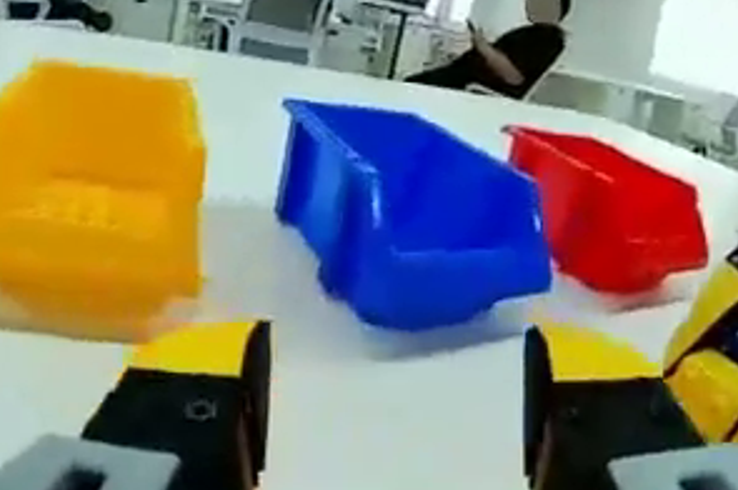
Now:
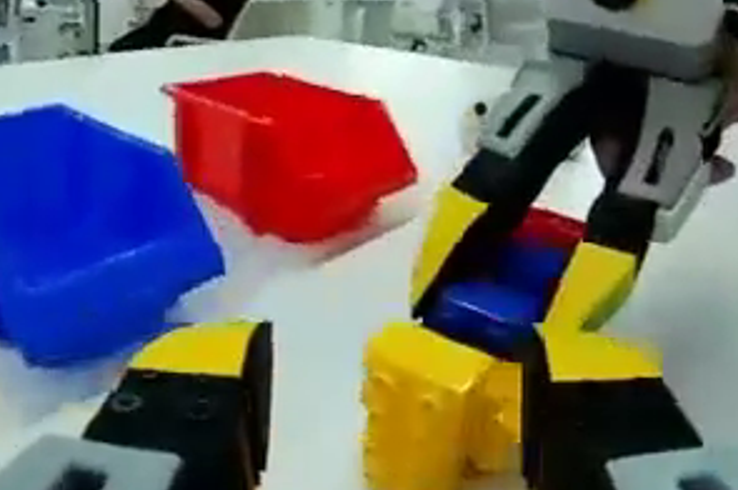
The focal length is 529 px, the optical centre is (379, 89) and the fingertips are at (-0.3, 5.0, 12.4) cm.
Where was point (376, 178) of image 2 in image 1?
[675, 254]
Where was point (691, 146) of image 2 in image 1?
out of view
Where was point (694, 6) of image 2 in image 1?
out of view
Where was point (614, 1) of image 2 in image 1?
out of view
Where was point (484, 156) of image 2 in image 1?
out of view
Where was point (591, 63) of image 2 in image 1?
out of view
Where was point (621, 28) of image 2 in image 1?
out of view
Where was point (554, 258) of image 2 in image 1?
out of view
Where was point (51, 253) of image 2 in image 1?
[403, 231]
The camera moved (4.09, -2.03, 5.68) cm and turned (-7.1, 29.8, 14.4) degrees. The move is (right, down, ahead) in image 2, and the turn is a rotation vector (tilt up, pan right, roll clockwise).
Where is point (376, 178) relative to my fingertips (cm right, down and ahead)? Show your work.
Match in image 1: (675, 254)
Lens distortion: too large to triangulate
Estimated depth ≈ 35.3 cm
Right of the camera = (x − centre x) × depth / focal length = (376 − 379) × 35.3 / 529 = -0.2 cm
Down from the camera = (y − centre y) × depth / focal length = (178 − 89) × 35.3 / 529 = 5.9 cm
Offset = (right, down, depth) − fingertips = (-0.2, 5.9, 35.3) − (-0.3, 5.0, 12.4) = (0.1, 0.9, 22.9) cm
Between the fingers? no
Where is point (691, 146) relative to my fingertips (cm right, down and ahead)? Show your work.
Match in image 1: out of view, so can't triangulate
Estimated depth ≈ 17.0 cm
Right of the camera ≈ 11.5 cm
Down from the camera ≈ 2.1 cm
Offset = (right, down, depth) − fingertips = (11.5, 2.1, 17.0) − (-0.3, 5.0, 12.4) = (11.8, -2.9, 4.6) cm
Between the fingers? no
